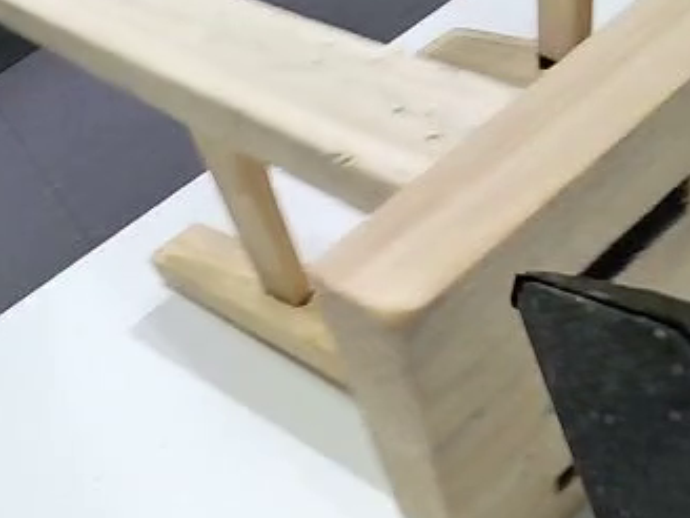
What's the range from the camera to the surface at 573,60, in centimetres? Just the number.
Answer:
14.0
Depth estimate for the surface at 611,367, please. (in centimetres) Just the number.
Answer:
8.0
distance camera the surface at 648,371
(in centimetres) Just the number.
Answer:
7.3
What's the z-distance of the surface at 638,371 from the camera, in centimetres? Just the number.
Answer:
7.5
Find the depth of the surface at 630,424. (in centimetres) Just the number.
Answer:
7.7
